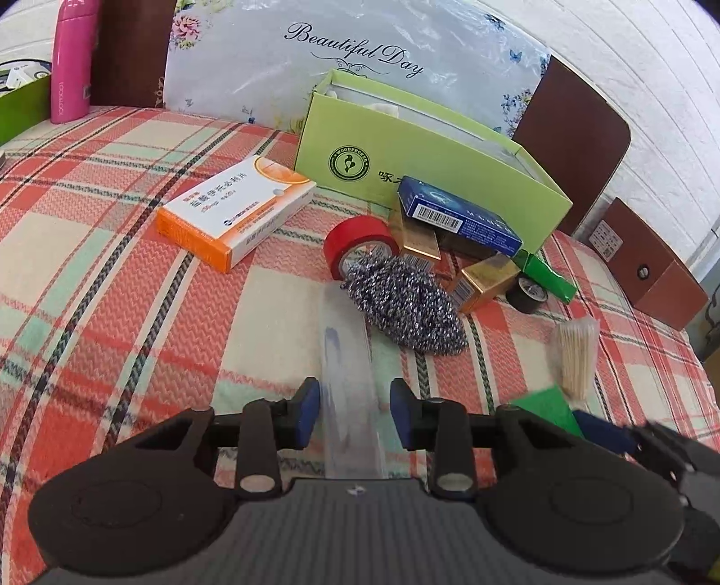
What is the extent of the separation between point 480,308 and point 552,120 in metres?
0.338

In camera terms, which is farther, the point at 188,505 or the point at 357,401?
the point at 357,401

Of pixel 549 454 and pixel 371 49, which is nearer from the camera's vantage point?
pixel 549 454

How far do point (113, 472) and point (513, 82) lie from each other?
0.503m

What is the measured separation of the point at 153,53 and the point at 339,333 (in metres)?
0.445

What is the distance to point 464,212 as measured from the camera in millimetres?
259

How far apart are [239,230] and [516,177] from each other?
0.244 metres

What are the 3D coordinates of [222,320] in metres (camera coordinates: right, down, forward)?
(-0.073, 0.009, 0.174)

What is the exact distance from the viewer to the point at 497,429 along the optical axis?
90 millimetres

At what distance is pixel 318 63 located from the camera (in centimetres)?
32.7

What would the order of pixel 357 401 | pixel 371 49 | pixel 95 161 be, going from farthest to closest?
pixel 371 49 → pixel 95 161 → pixel 357 401

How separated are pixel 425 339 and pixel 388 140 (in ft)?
0.571

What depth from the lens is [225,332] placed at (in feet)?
0.557

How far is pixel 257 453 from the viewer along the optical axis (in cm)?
7.1

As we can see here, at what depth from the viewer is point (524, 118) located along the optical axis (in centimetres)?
36.6

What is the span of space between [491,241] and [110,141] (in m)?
0.393

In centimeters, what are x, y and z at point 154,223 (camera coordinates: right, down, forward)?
(-14.2, -5.7, 20.1)

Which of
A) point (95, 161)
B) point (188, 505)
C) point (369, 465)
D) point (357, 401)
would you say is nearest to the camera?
point (188, 505)

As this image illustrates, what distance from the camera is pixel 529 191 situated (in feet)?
0.913

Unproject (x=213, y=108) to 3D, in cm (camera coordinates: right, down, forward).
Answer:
(-18.9, -26.2, 36.1)

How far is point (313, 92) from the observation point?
8.93 inches

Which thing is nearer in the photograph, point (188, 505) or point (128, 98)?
point (188, 505)

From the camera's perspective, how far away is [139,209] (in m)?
0.205
